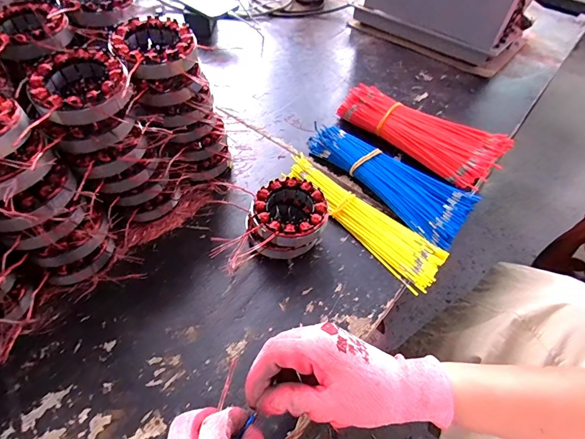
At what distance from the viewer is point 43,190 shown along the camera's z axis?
32.5 centimetres

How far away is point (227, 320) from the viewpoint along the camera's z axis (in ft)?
1.27

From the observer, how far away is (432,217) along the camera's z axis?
46.3cm

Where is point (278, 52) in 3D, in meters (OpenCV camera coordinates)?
(-0.030, -0.349, 0.753)

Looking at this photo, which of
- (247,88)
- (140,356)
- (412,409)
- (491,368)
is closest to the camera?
(412,409)

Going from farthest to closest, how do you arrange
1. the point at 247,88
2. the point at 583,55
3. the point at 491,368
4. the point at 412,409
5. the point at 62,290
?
1. the point at 583,55
2. the point at 247,88
3. the point at 62,290
4. the point at 491,368
5. the point at 412,409

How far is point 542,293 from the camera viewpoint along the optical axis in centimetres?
46.5

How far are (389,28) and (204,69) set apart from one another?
0.42 metres

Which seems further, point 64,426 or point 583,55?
point 583,55

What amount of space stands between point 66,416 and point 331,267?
0.30m

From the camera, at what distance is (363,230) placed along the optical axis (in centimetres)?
45.7

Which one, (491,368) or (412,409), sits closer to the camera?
(412,409)

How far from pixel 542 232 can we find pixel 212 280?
1194 millimetres

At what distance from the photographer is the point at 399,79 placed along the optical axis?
0.71m

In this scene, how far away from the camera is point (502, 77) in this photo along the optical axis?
0.73 metres

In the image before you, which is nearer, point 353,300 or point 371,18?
point 353,300

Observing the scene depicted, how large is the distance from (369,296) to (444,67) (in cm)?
57.5

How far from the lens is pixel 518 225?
1.21 meters

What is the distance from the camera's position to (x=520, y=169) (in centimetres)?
133.9

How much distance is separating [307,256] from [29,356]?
0.31 meters

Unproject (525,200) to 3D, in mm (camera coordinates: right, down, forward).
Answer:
(812, -65, 1268)

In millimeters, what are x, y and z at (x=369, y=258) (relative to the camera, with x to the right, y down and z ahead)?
(94, 48, 444)

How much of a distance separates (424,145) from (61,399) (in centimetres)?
53.3
